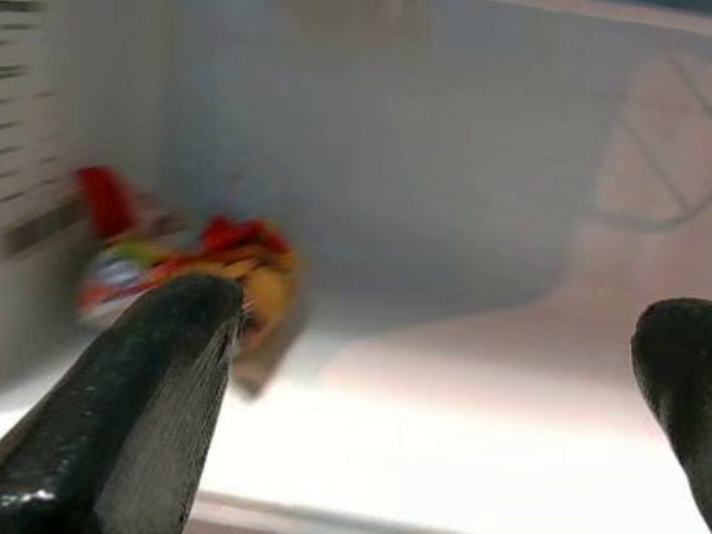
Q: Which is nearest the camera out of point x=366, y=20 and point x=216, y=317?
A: point x=216, y=317
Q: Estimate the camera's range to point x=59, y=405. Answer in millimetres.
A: 65 millimeters
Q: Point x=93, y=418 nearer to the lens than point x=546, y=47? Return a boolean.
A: true
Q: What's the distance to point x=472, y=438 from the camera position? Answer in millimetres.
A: 278 millimeters
